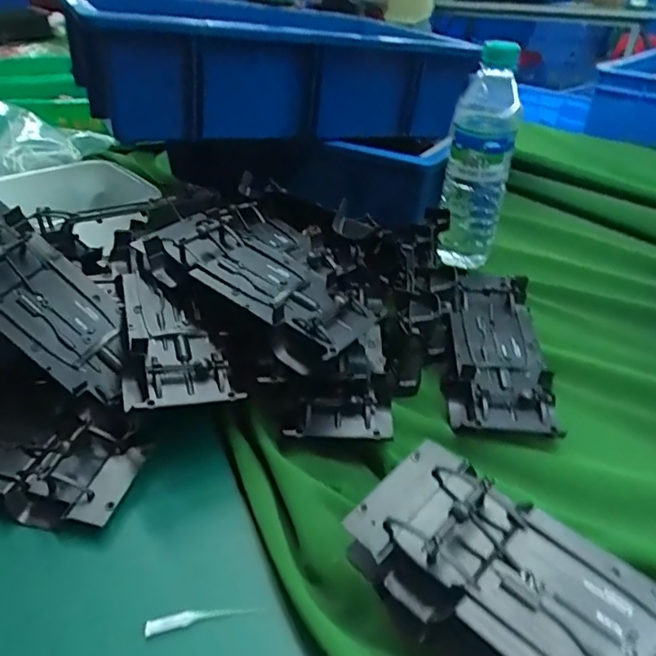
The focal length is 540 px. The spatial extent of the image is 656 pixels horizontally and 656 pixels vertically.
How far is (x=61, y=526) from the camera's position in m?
0.328

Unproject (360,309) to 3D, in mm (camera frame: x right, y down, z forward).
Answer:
(23, -13, 381)

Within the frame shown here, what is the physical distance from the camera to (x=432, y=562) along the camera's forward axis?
252 millimetres

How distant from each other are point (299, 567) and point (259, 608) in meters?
0.029

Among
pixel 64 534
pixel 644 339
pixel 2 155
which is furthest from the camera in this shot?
pixel 2 155

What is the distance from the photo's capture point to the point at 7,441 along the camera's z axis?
35.8 centimetres

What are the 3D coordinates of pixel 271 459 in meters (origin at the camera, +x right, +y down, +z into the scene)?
(-0.037, 0.086, 0.352)

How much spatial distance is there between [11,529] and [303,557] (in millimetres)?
182

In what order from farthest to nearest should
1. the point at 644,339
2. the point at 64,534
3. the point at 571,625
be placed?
the point at 644,339, the point at 64,534, the point at 571,625

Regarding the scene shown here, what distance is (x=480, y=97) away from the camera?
20.07 inches

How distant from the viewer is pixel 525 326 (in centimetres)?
45.4

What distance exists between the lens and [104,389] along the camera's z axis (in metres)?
0.371

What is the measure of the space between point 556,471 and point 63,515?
321mm

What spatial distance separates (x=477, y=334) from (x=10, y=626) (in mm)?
379

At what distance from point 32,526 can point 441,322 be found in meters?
0.336

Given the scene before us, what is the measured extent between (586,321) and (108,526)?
442 millimetres

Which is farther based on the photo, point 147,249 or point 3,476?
point 147,249

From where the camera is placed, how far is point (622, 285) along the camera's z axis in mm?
558

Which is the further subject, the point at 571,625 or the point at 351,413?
the point at 351,413

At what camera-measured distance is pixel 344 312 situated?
36.8 centimetres

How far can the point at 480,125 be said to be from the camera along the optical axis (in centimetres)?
52.6

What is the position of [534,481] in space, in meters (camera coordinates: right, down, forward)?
(0.139, 0.104, 0.366)

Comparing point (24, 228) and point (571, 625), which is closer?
point (571, 625)
